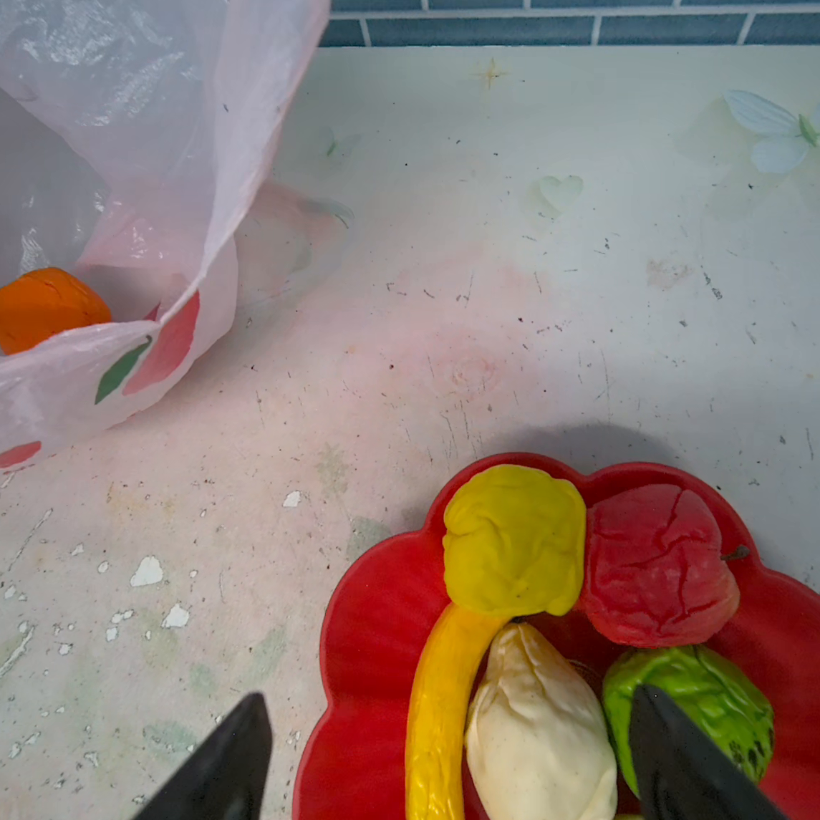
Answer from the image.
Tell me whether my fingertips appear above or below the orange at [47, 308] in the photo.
below
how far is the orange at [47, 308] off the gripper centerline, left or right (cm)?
23.9 to the left
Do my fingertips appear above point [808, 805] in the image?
yes
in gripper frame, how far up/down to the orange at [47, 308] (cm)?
2.1 up
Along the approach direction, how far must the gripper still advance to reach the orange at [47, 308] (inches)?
9.4
